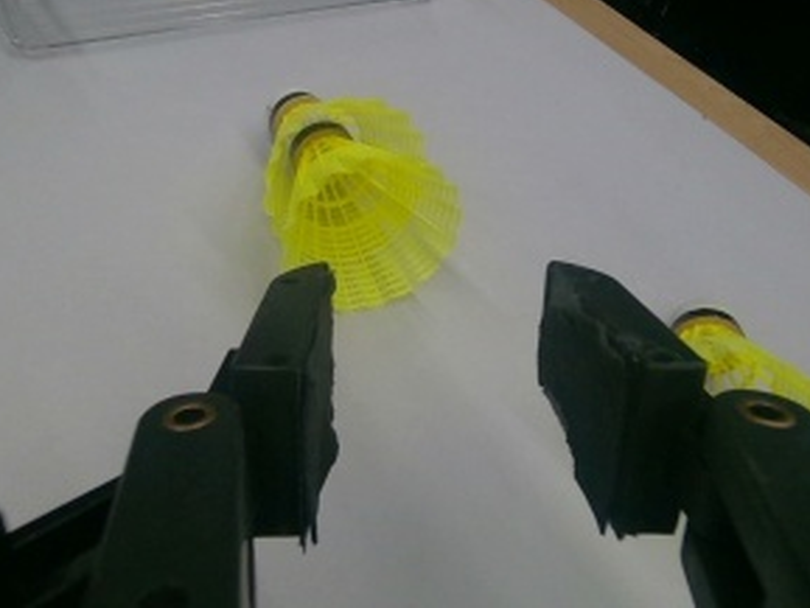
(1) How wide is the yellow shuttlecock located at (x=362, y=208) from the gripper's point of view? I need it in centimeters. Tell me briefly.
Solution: To fit around the yellow shuttlecock located at (x=362, y=208), the fingers should spread 7.0 centimeters.
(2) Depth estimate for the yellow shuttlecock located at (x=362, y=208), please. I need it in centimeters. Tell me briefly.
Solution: Along the camera's viewing axis, the yellow shuttlecock located at (x=362, y=208) is 24.4 centimeters out.
